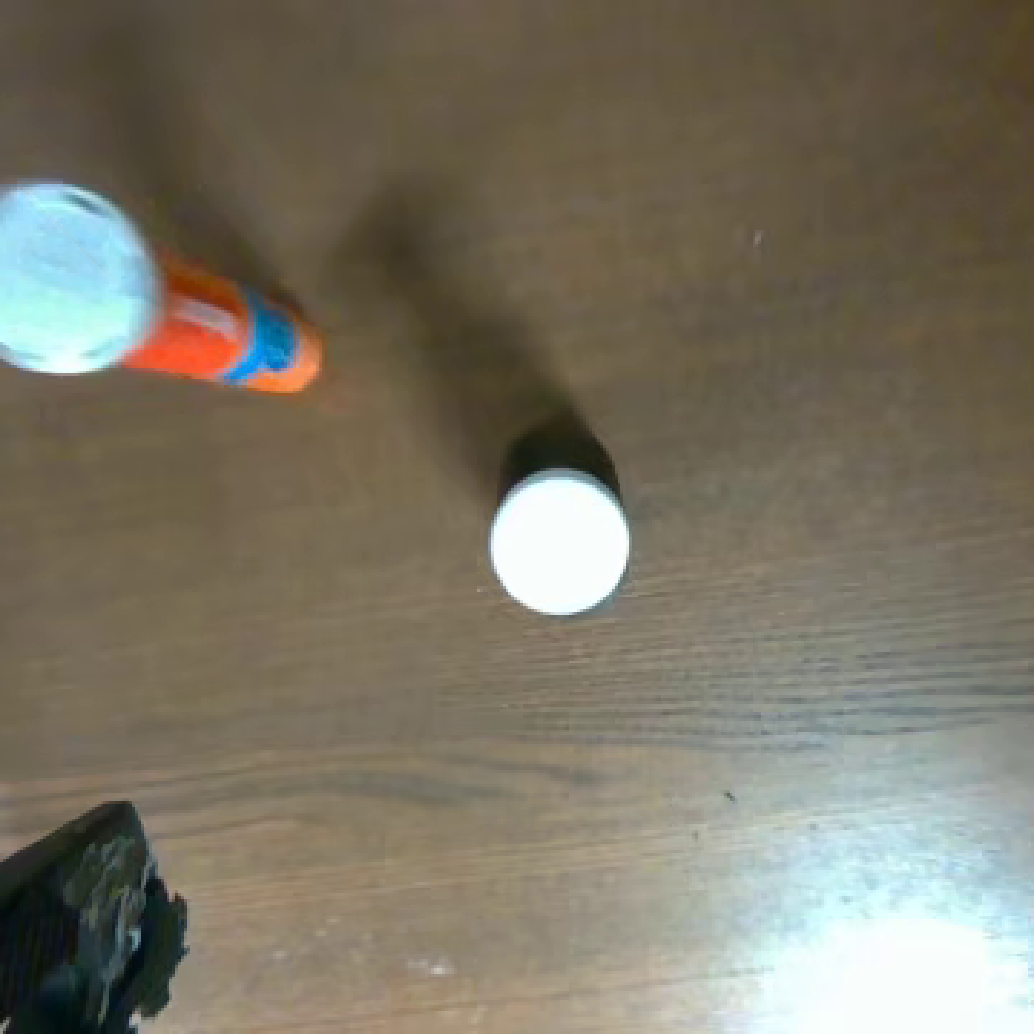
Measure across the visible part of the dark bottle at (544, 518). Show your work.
True size: about 3.0 cm
Opposite edges: (489, 534), (622, 497)
Size in pixels = sqrt((622 - 489)^2 + (534 - 497)^2) = 138 px
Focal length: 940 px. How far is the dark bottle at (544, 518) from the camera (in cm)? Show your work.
Distance = focal length * true size / size in pixels = 940 * 3.0 / 138 = 20.4 cm
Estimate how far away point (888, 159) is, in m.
0.31
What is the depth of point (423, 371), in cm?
31.2
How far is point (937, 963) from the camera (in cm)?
32.7
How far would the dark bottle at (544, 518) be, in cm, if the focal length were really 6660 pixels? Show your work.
Distance = focal length * true size / size in pixels = 6660 * 3.0 / 138 = 144.8 cm
